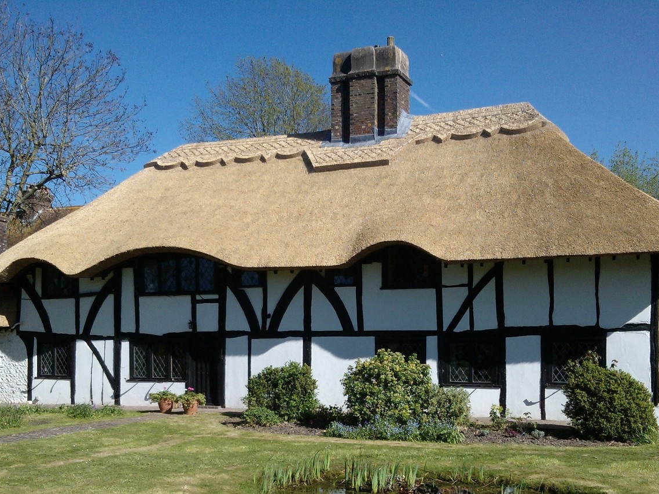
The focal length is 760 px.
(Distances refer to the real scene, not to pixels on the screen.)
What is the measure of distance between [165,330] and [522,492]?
11.0 metres

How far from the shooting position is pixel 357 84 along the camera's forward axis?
1990cm

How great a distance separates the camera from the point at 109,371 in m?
18.6

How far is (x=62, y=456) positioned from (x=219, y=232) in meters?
6.72

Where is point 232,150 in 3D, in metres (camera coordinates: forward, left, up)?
(21.05, 2.69, 2.68)

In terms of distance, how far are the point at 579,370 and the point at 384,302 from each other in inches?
180

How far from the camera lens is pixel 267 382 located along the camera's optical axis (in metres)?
15.4

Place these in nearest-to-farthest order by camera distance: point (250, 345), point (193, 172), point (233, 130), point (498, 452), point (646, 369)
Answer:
1. point (498, 452)
2. point (646, 369)
3. point (250, 345)
4. point (193, 172)
5. point (233, 130)

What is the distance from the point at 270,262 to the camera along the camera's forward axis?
15.9m

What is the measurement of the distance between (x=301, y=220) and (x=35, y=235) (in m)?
7.45

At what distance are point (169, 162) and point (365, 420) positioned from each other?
10.6 m

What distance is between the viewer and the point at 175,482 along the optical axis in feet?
31.3

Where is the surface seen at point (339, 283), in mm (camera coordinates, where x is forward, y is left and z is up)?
(16468, -214, -796)

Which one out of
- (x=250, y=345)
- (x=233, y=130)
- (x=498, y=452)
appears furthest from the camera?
(x=233, y=130)

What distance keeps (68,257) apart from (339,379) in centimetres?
694

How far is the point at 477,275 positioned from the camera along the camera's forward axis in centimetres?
1537

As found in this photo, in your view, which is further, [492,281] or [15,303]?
[15,303]

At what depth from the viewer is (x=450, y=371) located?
1550cm

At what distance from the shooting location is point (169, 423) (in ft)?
50.0

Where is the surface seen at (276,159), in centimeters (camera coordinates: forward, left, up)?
(1993, 138, 230)

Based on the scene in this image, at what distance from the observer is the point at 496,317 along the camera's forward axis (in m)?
15.2

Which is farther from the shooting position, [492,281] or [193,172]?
[193,172]
